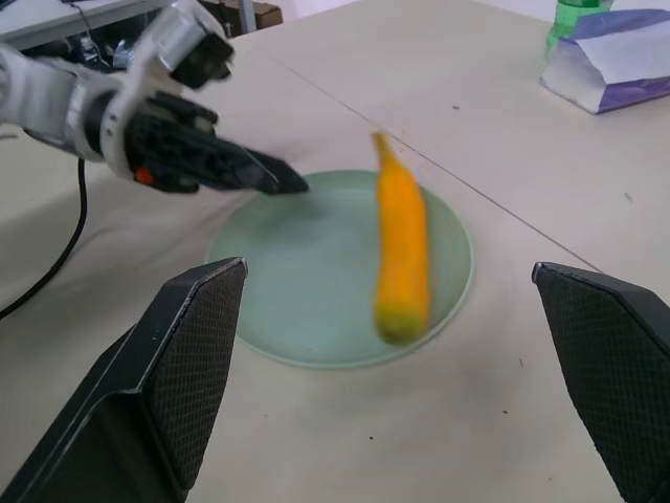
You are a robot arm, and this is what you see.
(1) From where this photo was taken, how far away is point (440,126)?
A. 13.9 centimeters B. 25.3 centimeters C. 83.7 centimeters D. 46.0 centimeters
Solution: D
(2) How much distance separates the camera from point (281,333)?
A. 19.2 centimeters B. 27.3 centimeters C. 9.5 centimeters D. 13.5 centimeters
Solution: B
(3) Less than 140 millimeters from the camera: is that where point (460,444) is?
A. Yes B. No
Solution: B
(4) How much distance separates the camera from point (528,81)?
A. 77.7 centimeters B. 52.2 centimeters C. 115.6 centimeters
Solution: B
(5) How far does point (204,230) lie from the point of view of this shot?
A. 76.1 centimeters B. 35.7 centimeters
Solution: B
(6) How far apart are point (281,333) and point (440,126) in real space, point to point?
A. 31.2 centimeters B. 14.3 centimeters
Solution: A
